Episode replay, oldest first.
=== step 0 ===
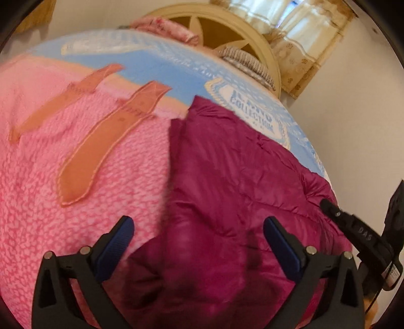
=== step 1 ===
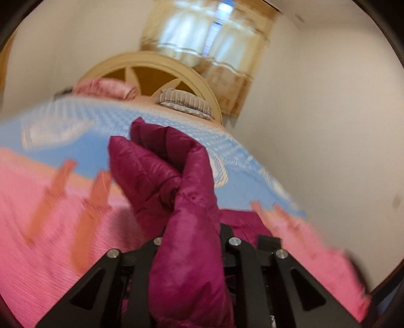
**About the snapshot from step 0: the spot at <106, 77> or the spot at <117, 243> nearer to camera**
spot at <117, 243>

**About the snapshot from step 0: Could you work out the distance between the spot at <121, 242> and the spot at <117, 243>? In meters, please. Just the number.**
0.004

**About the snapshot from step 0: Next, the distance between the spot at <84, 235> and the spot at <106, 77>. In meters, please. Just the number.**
0.256

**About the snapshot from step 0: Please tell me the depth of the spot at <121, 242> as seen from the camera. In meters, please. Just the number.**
0.081

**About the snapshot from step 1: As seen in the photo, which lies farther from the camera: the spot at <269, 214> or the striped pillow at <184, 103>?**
striped pillow at <184, 103>

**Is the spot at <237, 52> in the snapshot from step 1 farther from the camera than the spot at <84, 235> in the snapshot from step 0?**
Yes.

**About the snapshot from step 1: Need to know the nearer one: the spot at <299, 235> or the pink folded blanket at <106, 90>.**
spot at <299, 235>

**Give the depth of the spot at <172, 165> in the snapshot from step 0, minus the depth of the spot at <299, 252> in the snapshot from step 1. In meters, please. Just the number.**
-0.194

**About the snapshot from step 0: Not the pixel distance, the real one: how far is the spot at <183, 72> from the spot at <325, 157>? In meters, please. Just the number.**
1.732

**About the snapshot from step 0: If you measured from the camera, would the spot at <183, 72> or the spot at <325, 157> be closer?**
spot at <183, 72>

